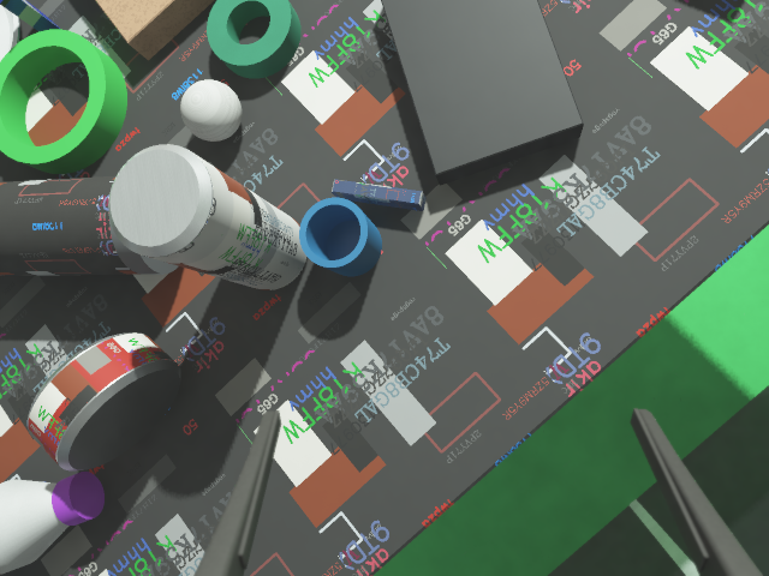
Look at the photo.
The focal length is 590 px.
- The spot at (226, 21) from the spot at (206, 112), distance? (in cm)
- 8 cm.
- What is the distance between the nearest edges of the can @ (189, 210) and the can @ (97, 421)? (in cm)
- 6 cm.
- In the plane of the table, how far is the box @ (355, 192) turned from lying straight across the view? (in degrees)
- 12 degrees.
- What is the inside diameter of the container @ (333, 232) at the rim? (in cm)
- 3 cm.
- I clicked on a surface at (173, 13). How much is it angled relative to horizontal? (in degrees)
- 90 degrees.
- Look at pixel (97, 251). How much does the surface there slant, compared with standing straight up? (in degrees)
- 47 degrees.
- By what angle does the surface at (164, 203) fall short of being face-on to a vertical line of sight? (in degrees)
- 0 degrees.
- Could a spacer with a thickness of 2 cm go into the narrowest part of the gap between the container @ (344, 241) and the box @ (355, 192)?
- No.
